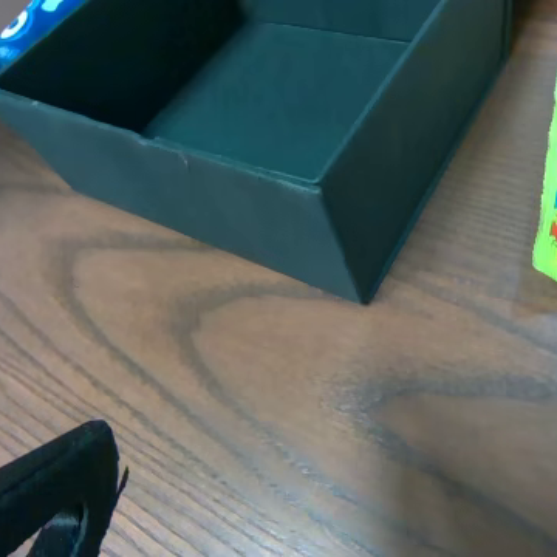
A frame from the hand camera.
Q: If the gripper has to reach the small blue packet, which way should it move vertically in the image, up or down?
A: Up.
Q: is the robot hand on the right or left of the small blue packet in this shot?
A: Right.
